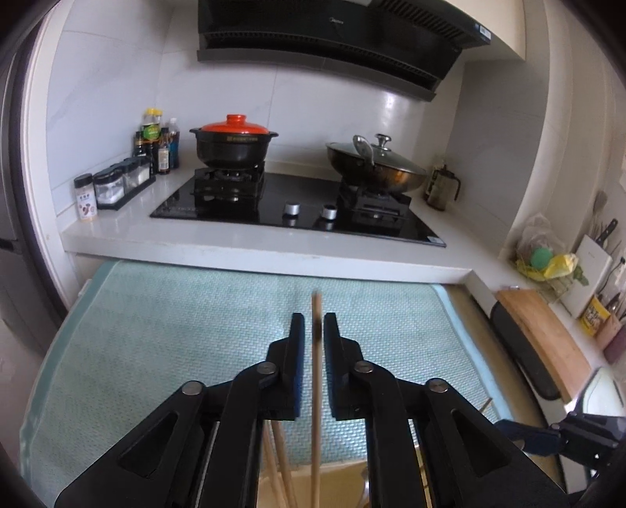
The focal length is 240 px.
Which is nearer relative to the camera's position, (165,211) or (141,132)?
(165,211)

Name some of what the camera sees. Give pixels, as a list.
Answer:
- single wooden chopstick [316, 375]

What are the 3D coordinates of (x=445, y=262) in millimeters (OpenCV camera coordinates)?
(321, 9, 520)

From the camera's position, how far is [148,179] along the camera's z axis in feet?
2.076

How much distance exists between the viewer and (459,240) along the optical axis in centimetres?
66.2

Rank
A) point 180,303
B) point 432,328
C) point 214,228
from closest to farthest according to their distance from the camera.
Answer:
point 180,303 < point 432,328 < point 214,228

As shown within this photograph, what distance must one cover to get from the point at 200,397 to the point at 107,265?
20.19 inches

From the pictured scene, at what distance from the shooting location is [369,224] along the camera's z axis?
0.611 meters

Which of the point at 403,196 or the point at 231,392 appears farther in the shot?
the point at 403,196

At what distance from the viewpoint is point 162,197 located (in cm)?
56.2

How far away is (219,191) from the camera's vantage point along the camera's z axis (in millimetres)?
593

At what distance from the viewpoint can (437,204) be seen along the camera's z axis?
3.012ft

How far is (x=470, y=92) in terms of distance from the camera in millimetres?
675

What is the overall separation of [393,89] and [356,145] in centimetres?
67.1

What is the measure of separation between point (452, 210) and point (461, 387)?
0.788 metres

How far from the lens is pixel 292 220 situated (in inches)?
21.42

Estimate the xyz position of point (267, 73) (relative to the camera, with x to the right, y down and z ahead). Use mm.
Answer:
(-164, -687, 689)

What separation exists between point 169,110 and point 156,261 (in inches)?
27.57
